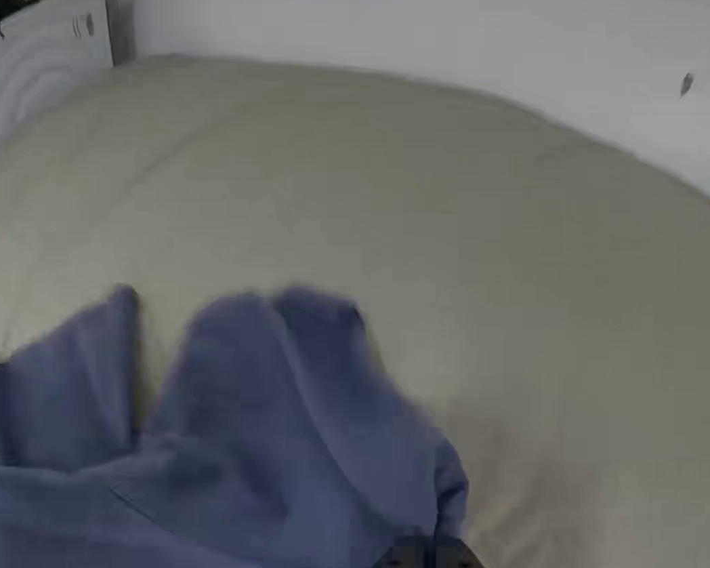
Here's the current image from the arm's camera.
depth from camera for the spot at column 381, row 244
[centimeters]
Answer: Estimated at 30.4 centimeters.
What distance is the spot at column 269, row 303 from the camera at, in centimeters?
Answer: Maybe 23.8 centimeters.
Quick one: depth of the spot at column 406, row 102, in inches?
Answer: About 23.5 inches from the camera.
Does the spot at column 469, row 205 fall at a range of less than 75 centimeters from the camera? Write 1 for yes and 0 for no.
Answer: 1
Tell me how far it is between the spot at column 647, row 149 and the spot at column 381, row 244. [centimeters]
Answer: Estimated: 68.7 centimeters.
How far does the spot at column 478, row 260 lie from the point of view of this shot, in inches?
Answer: Roughly 11.6 inches from the viewpoint.
